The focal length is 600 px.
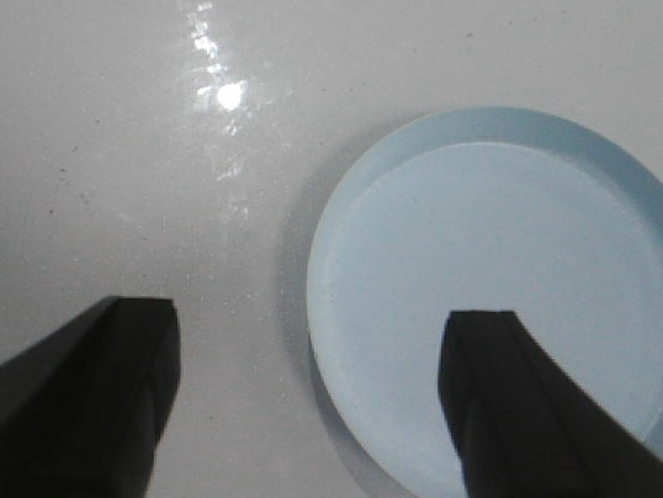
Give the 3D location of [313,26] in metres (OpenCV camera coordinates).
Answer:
(-0.009, -0.118, 0.314)

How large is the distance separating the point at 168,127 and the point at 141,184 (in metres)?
0.03

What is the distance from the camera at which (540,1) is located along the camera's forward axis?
0.33 metres

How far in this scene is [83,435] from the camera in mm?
76

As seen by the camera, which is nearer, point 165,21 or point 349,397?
point 349,397

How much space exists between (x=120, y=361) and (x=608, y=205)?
27.2cm

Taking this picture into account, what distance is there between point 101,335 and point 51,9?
269mm

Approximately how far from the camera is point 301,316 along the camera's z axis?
0.27 meters

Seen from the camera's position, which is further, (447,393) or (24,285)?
(24,285)

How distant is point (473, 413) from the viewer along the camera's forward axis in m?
0.09

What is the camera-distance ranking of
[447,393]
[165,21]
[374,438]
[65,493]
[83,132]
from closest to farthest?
[65,493] → [447,393] → [374,438] → [83,132] → [165,21]

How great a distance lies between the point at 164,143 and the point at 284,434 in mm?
145

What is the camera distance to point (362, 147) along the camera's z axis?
0.30m

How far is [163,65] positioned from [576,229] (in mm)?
220

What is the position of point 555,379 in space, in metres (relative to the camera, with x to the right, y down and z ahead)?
(0.033, 0.019, 0.092)

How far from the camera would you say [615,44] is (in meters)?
0.33

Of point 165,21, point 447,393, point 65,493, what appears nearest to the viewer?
point 65,493

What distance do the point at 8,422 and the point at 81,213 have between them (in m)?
0.22

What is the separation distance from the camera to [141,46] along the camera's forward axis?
11.85 inches

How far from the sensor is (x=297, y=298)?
0.28 meters

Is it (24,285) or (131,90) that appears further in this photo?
(131,90)

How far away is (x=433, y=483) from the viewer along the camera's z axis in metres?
0.26

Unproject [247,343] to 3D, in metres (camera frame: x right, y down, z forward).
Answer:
(-0.037, 0.041, 0.268)
